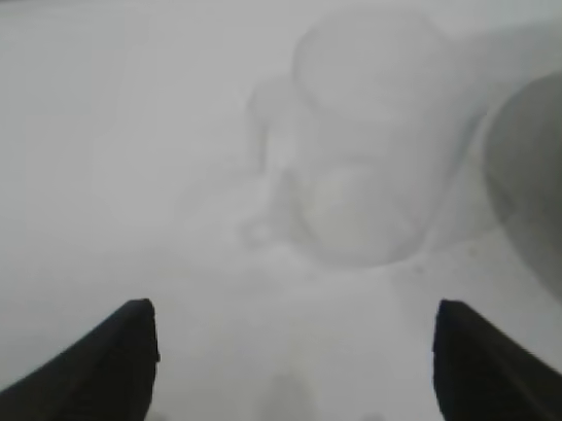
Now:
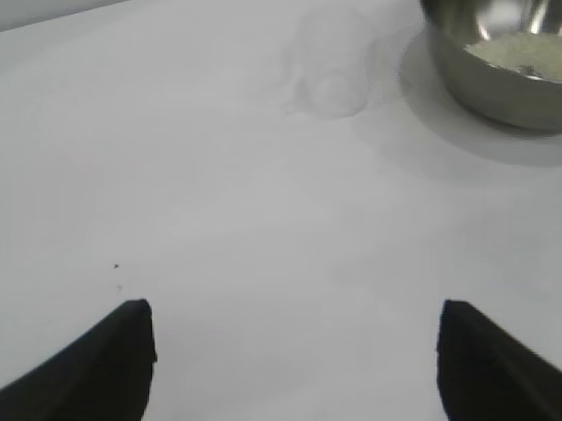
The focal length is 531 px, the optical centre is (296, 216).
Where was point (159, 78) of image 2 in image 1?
[1, 161]
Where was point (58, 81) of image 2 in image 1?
out of view
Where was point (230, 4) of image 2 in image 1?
[167, 41]
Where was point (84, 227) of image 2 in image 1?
out of view
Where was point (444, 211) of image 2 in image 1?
out of view
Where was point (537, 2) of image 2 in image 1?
out of view
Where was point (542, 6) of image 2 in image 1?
out of view
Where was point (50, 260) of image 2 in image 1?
out of view
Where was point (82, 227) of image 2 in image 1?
out of view
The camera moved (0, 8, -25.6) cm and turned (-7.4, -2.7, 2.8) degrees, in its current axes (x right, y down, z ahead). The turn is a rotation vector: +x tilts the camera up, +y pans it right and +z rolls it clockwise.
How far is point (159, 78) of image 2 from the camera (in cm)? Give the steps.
Match in image 1: (1, 161)
Lens distortion: small
With the camera's turn undone = (1, 161) rotated by (7.4, 2.7, -2.8) degrees = (24, 107)
Disparity in x = 24 - 159 = -135 px
Pixels from centre = 24 - 296 = -272 px
Depth = (focal length · move right - pixels from centre · move ahead) / disparity = (531 · 0 - (-272) · (-25.6)) / (-135) = (0 - 6963.2) / (-135) = -6963.2 / (-135) = 51.6 cm
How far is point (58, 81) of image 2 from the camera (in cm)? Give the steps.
Match in image 1: out of view, so can't triangulate
Estimated depth ≈ 52.5 cm
